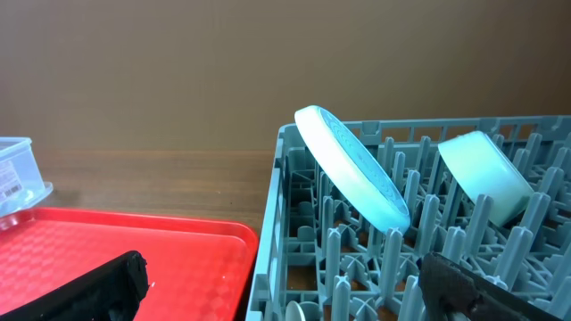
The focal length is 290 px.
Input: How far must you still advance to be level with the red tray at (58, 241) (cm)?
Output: 24.1 centimetres
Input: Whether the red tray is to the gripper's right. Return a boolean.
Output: false
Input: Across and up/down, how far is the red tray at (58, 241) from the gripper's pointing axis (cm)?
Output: left 31.3 centimetres, then down 19.7 centimetres
